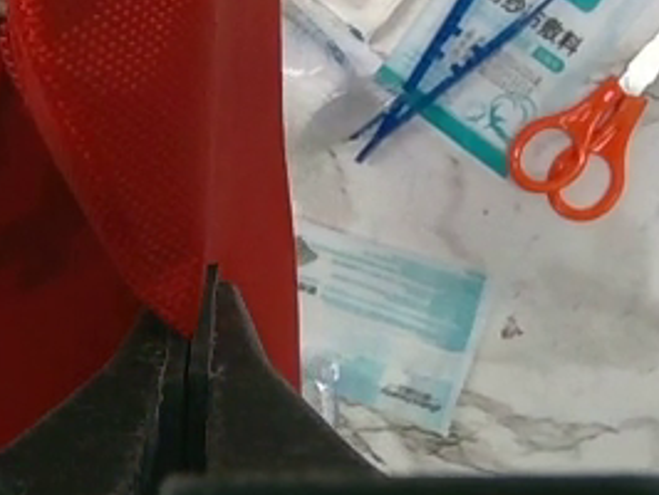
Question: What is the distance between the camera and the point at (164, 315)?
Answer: The camera is 11.9 centimeters from the point at (164, 315).

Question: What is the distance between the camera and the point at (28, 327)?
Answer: The camera is 16.8 centimeters from the point at (28, 327).

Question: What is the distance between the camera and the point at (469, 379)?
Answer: The camera is 35.8 centimeters from the point at (469, 379).

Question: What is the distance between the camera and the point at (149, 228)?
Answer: The camera is 11.1 centimeters from the point at (149, 228).

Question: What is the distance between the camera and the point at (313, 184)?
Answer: The camera is 35.9 centimeters from the point at (313, 184).

